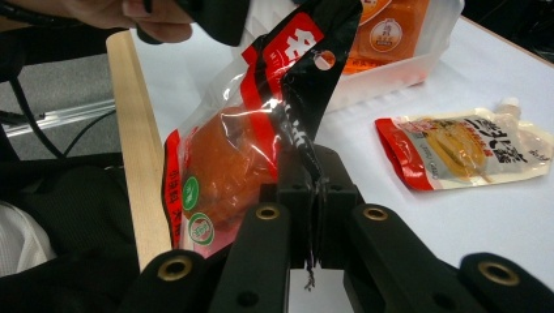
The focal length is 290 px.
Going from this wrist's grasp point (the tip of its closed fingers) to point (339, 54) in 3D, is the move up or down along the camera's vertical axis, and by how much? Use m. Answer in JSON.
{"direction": "up", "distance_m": 0.046}

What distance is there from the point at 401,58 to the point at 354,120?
0.360 feet

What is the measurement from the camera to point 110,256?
247 mm

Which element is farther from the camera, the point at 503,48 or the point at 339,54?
the point at 503,48

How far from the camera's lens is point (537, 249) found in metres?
0.22

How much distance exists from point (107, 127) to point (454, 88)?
125.7cm

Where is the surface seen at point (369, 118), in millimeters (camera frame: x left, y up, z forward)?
(-102, 42, 312)

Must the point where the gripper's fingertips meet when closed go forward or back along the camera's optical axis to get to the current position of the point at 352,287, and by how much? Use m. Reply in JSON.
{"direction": "back", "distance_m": 0.038}

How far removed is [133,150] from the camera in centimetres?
29.6

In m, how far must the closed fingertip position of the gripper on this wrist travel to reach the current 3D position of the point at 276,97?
0.03

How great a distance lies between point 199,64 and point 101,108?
1115mm

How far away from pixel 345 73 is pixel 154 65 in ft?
0.80

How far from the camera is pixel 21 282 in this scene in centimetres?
21.8

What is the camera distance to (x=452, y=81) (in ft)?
1.17

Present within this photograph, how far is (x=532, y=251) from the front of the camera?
0.720 feet

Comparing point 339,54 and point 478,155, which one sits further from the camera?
point 478,155

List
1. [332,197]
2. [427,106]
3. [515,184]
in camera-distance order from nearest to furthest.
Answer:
1. [332,197]
2. [515,184]
3. [427,106]

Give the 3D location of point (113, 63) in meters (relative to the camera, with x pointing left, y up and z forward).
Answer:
(0.232, 0.132, 0.401)

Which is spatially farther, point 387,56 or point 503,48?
point 503,48

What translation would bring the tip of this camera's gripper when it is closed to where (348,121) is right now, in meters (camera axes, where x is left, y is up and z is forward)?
(-0.069, 0.044, 0.195)

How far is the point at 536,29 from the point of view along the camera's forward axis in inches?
57.15

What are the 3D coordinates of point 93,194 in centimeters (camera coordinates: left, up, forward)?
(18.6, -4.0, 28.7)

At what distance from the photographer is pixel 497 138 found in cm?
28.2

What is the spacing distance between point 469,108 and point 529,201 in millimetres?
122

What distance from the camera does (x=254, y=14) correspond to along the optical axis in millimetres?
327

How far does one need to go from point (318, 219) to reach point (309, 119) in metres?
0.05

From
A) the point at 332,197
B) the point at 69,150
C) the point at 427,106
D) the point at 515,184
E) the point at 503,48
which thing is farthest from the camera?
the point at 69,150
